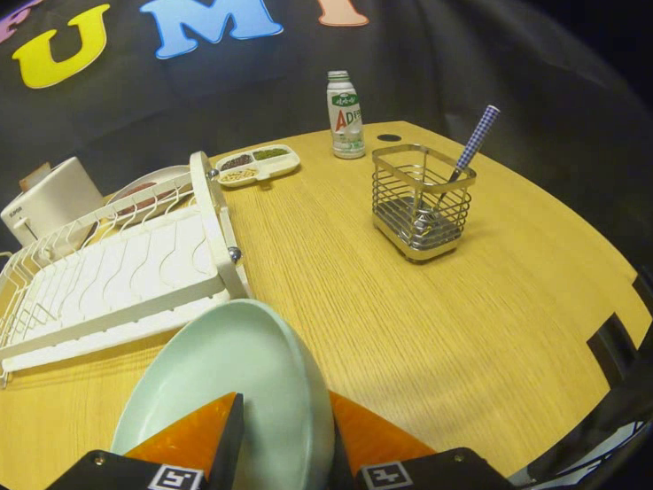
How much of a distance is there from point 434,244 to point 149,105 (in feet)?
2.440

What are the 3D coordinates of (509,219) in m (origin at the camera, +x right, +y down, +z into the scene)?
(0.247, -0.048, 0.334)

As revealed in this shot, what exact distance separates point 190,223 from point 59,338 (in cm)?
26.8

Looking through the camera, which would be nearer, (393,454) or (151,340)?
(393,454)

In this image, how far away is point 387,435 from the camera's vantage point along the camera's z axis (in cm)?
8.2

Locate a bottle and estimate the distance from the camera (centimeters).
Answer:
(345, 116), 45.2 centimeters

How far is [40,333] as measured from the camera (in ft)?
0.482

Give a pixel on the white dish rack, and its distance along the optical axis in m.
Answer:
(122, 280), 0.311 m

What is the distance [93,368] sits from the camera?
0.212 meters

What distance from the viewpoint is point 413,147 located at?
11.35 inches

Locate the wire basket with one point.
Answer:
(422, 205)

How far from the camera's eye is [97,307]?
0.911ft

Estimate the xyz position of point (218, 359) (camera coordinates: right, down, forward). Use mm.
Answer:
(-68, 84, 163)

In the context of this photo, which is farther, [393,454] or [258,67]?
[258,67]

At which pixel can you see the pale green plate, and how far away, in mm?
[229,377], 148 mm

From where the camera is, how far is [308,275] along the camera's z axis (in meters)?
0.288

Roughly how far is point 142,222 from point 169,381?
1.093ft

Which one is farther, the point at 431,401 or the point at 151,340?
the point at 151,340

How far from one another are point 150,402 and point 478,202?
453 millimetres

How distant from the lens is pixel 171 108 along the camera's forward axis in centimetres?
59.6

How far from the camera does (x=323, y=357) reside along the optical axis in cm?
20.8

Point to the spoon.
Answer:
(459,165)

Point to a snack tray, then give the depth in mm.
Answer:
(257, 165), 498 mm
